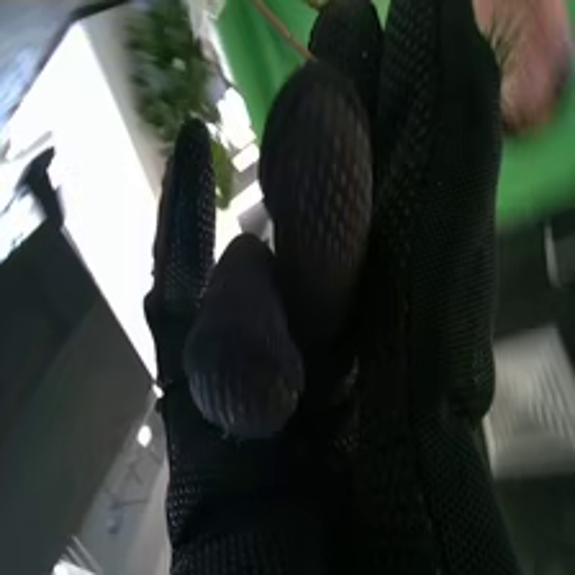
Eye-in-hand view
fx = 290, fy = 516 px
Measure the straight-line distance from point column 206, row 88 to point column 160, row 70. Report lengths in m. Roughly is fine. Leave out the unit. 0.3
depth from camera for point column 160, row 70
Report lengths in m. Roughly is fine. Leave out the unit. 1.8
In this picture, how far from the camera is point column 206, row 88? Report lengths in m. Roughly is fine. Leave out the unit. 1.9
